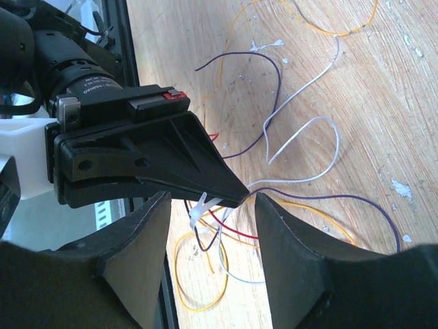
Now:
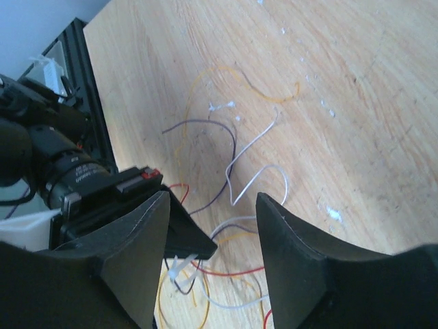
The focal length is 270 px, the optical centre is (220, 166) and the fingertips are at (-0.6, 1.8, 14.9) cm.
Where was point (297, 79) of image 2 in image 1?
[373, 6]
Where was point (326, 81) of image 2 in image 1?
[417, 7]
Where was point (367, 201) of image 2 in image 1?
out of view
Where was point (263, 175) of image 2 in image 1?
[310, 133]
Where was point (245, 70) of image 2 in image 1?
[300, 0]
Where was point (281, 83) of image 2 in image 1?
[349, 14]
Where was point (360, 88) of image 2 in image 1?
out of view
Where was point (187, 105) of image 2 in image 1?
[225, 46]
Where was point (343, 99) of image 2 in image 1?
out of view
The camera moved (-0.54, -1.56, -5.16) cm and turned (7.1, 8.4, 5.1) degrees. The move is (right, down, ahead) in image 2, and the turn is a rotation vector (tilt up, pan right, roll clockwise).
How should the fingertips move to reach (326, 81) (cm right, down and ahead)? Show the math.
In image 1: (417, 7)
Lens distortion: small
With the camera's turn undone = (417, 7) rotated by (-7.1, -8.4, -5.1) degrees = (341, 47)
Parallax in y = 47 − 81 = -34 px
Pixels from centre = 47 − 166 = -119 px
Depth = (focal length × move down − pixels from centre × move ahead) / parallax = (270 × (-1.56) − (-119) × (-5.16)) / (-34) = (-421.2 − 614.04) / (-34) = -1035.24 / (-34) = 30.4 cm
Right of the camera = (x − centre x) × depth / focal length = (326 − 220) × 30.4 / 270 = 11.9 cm
Down from the camera = (y − centre y) × depth / focal length = (81 − 166) × 30.4 / 270 = -9.6 cm
From the fingertips = (right, down, depth) − fingertips = (11.9, -9.6, 30.4) − (-0.6, 1.8, 14.9) = (12.5, -11.4, 15.5) cm
Would closing now pinch that exact spot? no
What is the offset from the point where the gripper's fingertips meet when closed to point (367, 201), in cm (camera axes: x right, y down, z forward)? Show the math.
In image 1: out of view, so can't triangulate
Estimated depth ≈ 25.0 cm
Right of the camera = (x − centre x) × depth / focal length = (367 − 220) × 25.0 / 270 = 13.6 cm
Down from the camera = (y − centre y) × depth / focal length = (201 − 166) × 25.0 / 270 = 3.2 cm
From the fingertips = (right, down, depth) − fingertips = (13.6, 3.2, 25.0) − (-0.6, 1.8, 14.9) = (14.2, 1.4, 10.1) cm
Would closing now pinch that exact spot? no
